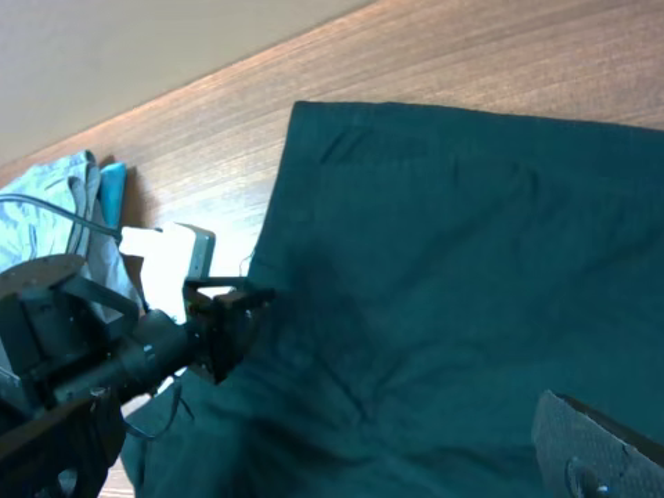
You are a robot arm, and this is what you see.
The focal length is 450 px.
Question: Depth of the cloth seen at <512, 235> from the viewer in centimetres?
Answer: approx. 36.5 centimetres

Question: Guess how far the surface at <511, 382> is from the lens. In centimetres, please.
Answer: approx. 33.9 centimetres

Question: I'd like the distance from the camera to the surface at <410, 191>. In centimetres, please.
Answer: approx. 41.3 centimetres

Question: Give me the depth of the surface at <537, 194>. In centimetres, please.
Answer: approx. 36.4 centimetres

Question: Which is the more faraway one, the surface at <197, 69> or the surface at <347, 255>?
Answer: the surface at <197, 69>

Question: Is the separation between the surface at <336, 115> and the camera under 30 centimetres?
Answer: no

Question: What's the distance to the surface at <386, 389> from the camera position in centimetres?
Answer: approx. 37.9 centimetres

